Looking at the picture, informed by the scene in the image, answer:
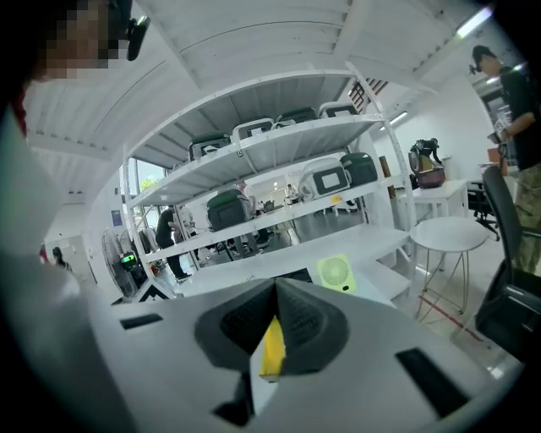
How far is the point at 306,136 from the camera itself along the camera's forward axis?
0.710m

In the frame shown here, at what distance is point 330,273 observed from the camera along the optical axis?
1.580ft

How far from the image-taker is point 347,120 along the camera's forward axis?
1.924ft

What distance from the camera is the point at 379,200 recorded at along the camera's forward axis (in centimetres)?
107.2

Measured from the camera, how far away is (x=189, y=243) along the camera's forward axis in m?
0.655

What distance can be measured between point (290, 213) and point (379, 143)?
565.1cm

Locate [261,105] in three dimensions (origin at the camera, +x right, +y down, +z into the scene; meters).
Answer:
(-0.103, -0.872, 0.823)

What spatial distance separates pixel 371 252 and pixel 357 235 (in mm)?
339

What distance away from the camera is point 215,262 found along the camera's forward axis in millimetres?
2694

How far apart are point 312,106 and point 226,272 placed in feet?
5.667

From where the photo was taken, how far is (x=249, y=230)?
0.643 m

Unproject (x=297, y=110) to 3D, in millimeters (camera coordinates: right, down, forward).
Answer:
(157, -708, 711)

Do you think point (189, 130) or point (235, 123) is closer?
point (189, 130)

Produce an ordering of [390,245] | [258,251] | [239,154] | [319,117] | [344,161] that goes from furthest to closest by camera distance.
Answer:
[258,251] > [344,161] > [319,117] > [390,245] > [239,154]

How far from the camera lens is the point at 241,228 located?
2.112ft

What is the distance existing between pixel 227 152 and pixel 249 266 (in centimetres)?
89.8

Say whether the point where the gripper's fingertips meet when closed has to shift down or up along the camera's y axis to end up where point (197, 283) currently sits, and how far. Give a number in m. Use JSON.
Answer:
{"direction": "down", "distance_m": 0.537}

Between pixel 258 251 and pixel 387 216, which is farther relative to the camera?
pixel 258 251

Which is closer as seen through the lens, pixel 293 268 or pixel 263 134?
pixel 263 134

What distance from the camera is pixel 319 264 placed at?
1.665ft

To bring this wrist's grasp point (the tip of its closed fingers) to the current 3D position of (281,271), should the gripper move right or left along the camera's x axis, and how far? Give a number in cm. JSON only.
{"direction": "right", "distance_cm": 5.7}

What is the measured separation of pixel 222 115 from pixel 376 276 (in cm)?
144.3

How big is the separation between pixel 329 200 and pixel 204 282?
3.666ft

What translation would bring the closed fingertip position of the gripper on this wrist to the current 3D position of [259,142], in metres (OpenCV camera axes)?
(-0.069, -0.429, 0.498)

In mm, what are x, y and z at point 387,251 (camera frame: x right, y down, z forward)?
(720, 232, 638)

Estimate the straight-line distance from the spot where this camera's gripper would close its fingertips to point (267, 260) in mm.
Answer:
1059

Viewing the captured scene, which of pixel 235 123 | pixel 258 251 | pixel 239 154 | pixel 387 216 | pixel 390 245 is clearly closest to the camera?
pixel 239 154
